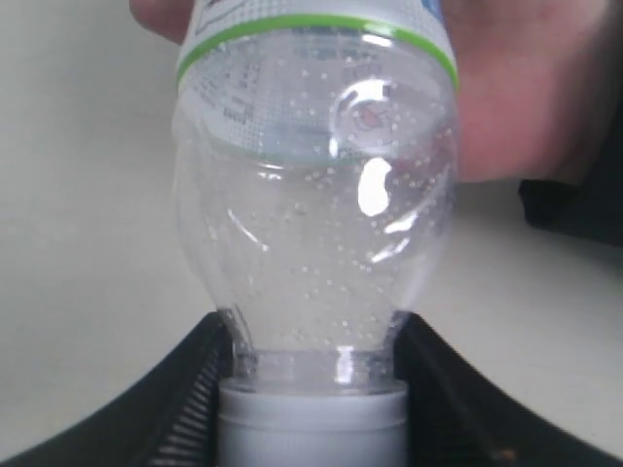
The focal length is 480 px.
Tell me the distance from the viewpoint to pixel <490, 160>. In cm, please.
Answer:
14.6 centimetres.
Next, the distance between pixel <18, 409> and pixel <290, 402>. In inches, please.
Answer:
7.4 inches.
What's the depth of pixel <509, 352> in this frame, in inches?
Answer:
7.9 inches.
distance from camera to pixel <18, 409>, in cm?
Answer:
21.0 centimetres.
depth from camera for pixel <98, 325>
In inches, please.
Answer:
8.5 inches.
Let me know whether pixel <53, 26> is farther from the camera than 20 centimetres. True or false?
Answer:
True.
